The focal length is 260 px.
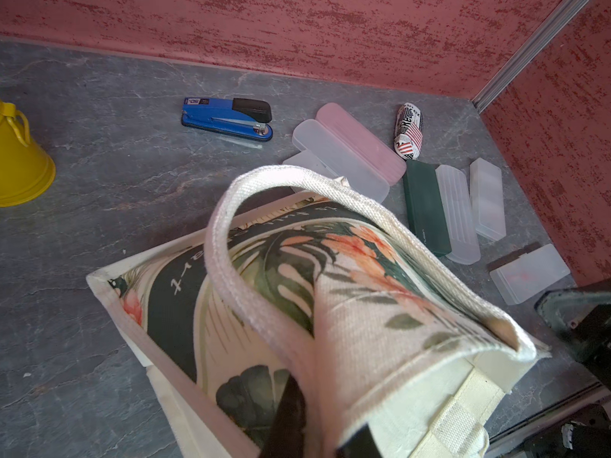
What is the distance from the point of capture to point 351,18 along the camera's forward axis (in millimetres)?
529

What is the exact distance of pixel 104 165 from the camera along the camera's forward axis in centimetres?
39.8

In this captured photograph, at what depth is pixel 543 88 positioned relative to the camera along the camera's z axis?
65.0 cm

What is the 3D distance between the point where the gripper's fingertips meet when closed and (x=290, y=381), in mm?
17

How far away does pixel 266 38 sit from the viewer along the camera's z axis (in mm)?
538

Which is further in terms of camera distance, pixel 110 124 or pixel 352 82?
pixel 352 82

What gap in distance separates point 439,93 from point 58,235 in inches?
36.22

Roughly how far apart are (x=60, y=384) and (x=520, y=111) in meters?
1.08

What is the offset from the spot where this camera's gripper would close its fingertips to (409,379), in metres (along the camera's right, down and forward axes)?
(0.024, -0.011, -0.025)

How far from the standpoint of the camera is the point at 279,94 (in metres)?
0.56

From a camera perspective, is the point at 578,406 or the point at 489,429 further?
the point at 578,406

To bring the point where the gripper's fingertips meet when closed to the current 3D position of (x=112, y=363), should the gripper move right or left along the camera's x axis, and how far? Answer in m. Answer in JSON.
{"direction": "left", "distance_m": 0.224}

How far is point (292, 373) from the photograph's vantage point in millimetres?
81

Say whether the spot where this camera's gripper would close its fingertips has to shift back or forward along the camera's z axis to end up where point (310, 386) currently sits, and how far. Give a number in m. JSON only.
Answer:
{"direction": "back", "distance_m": 0.021}

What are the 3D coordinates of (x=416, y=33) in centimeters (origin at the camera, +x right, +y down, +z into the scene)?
(25.7, -42.3, 57.8)

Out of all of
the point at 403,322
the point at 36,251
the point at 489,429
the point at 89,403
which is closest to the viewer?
the point at 403,322

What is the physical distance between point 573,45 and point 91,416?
3.627ft

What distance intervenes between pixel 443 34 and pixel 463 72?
16.1 cm

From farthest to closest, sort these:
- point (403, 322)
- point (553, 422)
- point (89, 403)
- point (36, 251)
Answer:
point (553, 422), point (36, 251), point (89, 403), point (403, 322)

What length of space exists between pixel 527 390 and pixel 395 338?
1.761ft

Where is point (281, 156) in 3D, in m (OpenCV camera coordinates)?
(-0.044, -0.128, 0.491)

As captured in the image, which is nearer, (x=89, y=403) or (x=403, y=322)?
(x=403, y=322)

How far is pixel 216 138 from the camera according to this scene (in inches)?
18.44

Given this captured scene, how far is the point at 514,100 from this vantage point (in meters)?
0.72

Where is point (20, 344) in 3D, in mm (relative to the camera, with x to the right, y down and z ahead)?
(-307, 116, 293)

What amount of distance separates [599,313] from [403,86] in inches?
27.06

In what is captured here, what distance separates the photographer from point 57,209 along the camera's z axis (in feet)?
1.17
